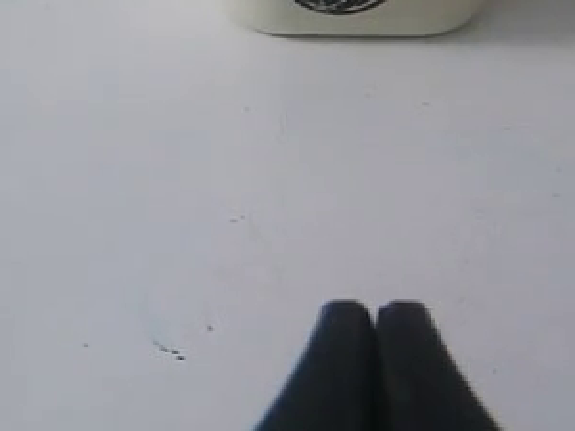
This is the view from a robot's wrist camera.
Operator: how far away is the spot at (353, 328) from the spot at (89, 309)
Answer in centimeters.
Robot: 26.2
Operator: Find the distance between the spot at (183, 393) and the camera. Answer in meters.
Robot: 0.328
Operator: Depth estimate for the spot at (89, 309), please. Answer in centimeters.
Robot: 35.8
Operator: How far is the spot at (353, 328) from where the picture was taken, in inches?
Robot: 4.3
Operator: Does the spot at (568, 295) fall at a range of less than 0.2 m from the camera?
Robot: no
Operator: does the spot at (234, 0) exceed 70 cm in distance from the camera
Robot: no
